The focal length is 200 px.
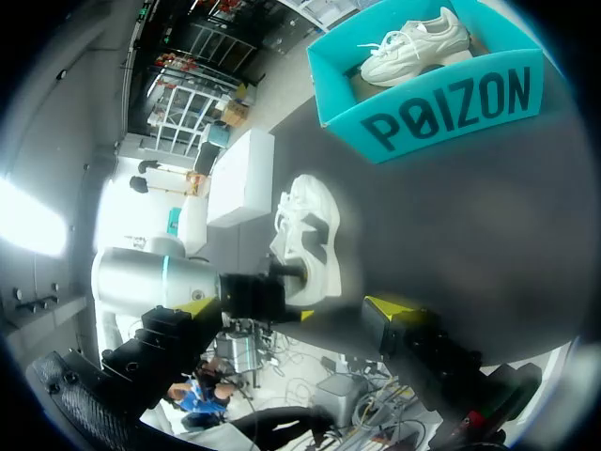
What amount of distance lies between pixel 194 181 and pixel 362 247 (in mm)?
4997

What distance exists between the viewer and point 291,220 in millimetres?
384

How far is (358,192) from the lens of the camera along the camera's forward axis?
387mm

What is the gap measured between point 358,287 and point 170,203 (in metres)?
4.772

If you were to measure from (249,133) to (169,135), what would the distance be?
478.5 centimetres

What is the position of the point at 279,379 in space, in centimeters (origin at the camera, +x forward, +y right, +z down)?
(158.7, -15.5, 155.7)

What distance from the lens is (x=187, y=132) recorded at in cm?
387.5

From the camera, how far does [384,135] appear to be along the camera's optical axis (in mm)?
267

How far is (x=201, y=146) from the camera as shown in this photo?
1529mm

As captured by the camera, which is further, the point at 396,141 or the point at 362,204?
the point at 362,204

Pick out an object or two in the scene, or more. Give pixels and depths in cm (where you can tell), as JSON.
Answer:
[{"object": "carton", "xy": [238, 179], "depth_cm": 60.1}, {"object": "shoebox", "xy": [452, 109]}, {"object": "sneaker", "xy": [309, 225], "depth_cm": 39.1}]

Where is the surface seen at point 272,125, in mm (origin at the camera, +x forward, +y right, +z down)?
(2219, -269, -1250)

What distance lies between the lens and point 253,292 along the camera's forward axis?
284 mm

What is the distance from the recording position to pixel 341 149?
432 millimetres

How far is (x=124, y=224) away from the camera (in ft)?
10.401

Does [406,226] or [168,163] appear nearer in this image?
[406,226]

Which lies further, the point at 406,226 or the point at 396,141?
the point at 406,226

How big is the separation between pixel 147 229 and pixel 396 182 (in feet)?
15.432
